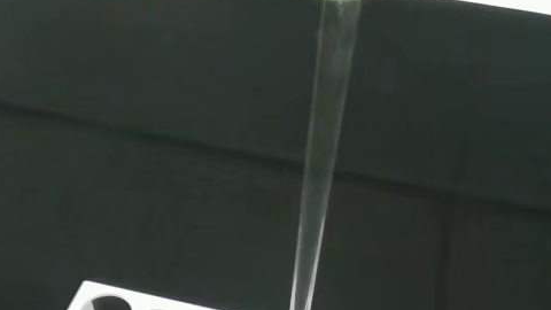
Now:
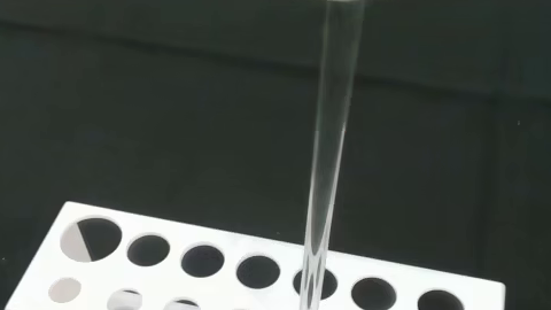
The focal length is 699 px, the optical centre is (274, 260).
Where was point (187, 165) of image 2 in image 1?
[183, 246]
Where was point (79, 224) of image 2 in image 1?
[95, 301]
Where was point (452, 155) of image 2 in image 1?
[414, 245]
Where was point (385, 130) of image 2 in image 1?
[356, 220]
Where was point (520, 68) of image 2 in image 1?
[474, 170]
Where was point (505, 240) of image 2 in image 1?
out of view
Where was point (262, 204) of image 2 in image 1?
[248, 283]
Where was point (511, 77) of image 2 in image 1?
[466, 177]
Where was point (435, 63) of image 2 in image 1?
[401, 163]
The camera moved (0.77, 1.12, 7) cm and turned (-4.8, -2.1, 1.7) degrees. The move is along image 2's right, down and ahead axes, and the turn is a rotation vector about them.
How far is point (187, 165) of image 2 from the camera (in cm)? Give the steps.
Same point in image 1: (183, 246)
Lens distortion: small
With the camera's turn undone = (183, 246) rotated by (4.8, 2.1, -1.7) degrees = (207, 190)
Shift in y = 190 - 165 = 25 px
Pixels from centre = 190 - 260 = -70 px
Depth = (focal length · move down - pixels from centre · move ahead) / shift = (699 · 1.12 - (-70) · 7) / 25 = (782.88 - (-490)) / 25 = 1272.88 / 25 = 50.9 cm
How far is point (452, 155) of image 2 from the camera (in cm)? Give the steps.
Same point in image 1: (414, 245)
Lens distortion: small
With the camera's turn undone = (414, 245) rotated by (4.8, 2.1, -1.7) degrees = (440, 181)
Shift in y = 181 - 155 = 26 px
Pixels from centre = 181 - 260 = -79 px
Depth = (focal length · move down - pixels from centre · move ahead) / shift = (699 · 1.12 - (-79) · 7) / 26 = (782.88 - (-553)) / 26 = 1335.88 / 26 = 51.4 cm
